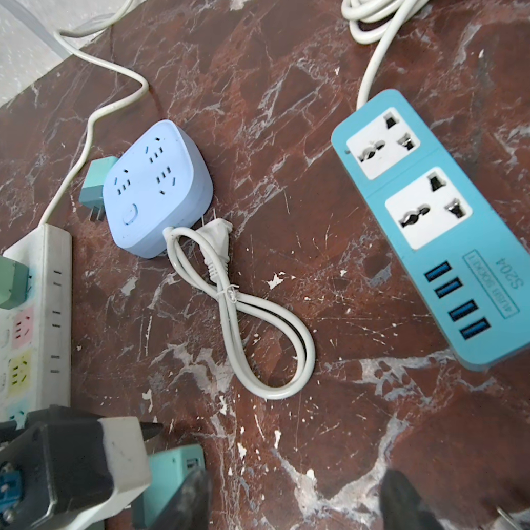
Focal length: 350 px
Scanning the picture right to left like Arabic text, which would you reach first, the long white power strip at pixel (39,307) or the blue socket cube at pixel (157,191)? the blue socket cube
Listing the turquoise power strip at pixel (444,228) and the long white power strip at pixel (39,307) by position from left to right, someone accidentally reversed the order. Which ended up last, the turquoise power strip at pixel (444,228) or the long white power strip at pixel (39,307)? the long white power strip
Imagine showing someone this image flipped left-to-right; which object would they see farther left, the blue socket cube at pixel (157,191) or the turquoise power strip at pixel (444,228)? the turquoise power strip
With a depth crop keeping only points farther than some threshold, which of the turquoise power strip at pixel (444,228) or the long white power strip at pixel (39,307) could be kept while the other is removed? the long white power strip
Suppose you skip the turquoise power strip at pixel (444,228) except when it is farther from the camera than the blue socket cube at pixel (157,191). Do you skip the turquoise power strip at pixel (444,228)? yes
